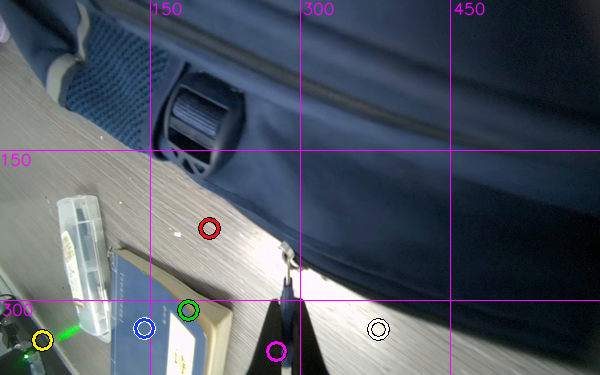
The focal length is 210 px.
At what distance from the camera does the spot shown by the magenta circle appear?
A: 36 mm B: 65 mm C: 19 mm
B
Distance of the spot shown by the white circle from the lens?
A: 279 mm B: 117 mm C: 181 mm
B
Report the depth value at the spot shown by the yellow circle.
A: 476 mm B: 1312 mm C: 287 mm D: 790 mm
C
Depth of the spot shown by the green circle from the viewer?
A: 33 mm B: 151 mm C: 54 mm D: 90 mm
B
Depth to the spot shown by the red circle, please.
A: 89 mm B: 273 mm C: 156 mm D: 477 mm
C
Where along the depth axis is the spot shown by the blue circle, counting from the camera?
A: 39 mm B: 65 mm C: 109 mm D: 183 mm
D
